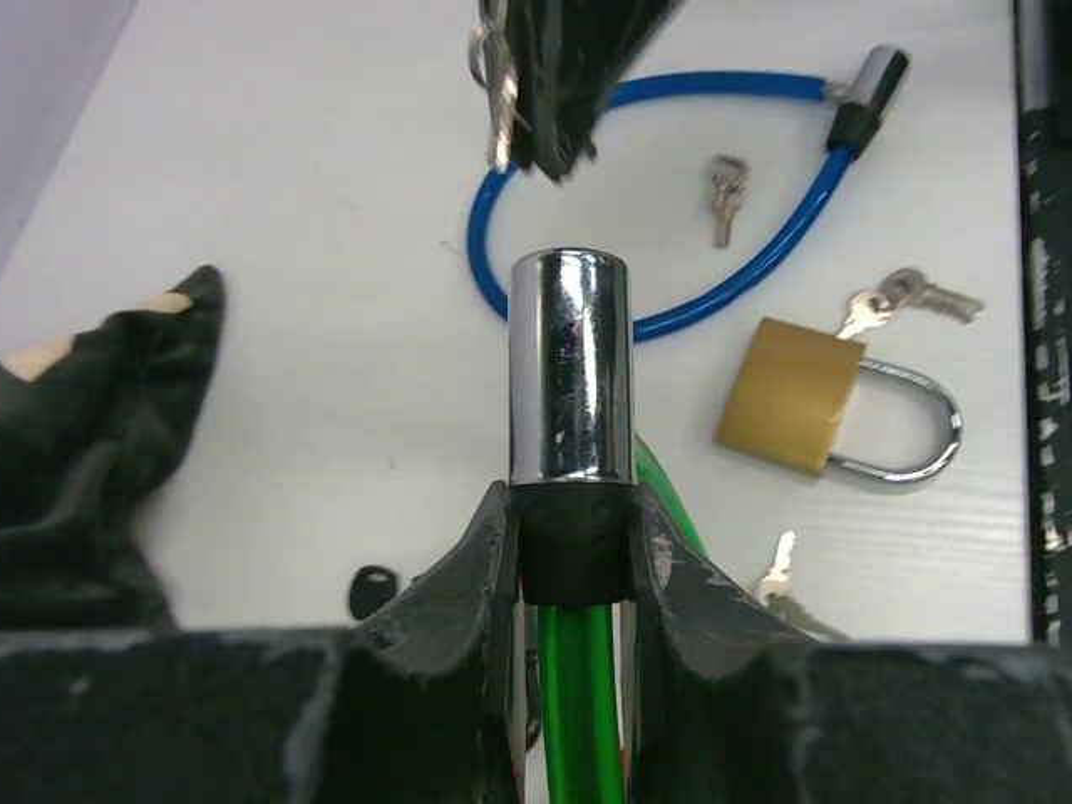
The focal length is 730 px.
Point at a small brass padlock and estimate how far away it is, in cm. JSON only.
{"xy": [793, 389], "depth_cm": 33.0}
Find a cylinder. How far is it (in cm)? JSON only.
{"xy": [570, 317], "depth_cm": 11.9}
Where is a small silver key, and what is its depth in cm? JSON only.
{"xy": [727, 166], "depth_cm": 40.2}
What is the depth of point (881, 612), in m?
0.303
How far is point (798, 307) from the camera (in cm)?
36.3
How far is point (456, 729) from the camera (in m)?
0.067
